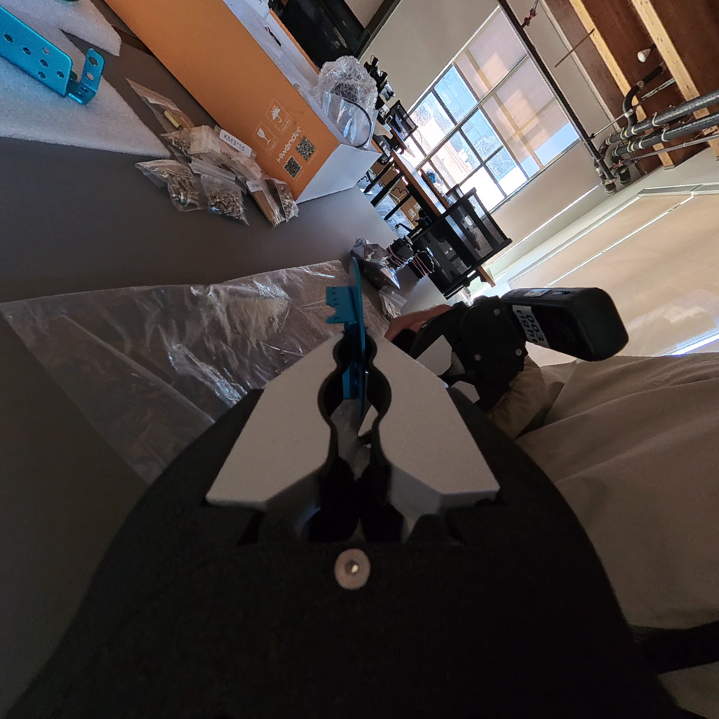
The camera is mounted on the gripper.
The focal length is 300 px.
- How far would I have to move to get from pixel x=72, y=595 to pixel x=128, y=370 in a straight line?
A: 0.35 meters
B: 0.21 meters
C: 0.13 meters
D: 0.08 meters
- D
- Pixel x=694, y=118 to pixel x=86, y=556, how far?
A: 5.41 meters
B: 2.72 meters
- A
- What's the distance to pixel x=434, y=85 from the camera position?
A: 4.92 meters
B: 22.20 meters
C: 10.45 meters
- A
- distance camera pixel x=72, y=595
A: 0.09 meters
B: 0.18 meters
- A
